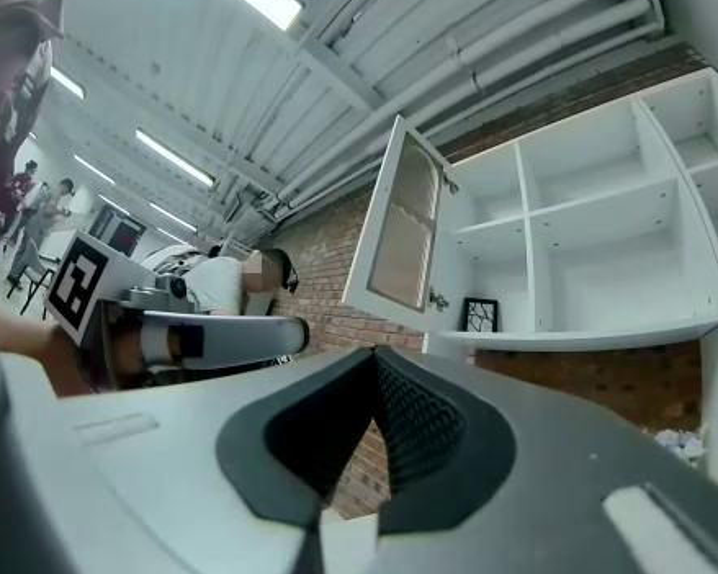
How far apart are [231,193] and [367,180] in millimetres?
2738

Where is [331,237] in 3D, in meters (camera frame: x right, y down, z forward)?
(-0.246, -0.421, 2.122)

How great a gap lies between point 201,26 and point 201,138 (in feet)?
4.631

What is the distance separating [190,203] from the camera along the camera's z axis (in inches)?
163.37

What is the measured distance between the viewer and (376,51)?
116.0cm

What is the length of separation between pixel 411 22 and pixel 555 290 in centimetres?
162.7

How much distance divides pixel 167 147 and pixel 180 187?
168.0 centimetres

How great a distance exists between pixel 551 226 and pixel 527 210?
3.64 inches

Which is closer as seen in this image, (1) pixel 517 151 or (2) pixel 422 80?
(1) pixel 517 151

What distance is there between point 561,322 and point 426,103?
1.432 metres

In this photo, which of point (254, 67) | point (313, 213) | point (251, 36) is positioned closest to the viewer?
point (251, 36)

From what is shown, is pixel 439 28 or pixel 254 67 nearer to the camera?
pixel 439 28

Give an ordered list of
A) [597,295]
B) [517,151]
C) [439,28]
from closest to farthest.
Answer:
[597,295] → [517,151] → [439,28]

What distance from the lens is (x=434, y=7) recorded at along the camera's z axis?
79.3 cm

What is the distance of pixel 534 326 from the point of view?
47.5cm

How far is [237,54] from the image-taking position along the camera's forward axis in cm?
132.9

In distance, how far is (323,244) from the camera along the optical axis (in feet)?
7.217

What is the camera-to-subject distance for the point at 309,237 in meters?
2.501

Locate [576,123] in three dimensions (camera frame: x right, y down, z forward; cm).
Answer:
(66.9, -46.5, 48.1)

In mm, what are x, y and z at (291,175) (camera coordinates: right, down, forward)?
(-855, -1343, 2808)

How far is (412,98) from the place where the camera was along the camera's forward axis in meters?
1.119

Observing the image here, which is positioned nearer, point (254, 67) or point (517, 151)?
point (517, 151)

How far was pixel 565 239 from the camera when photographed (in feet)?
1.930
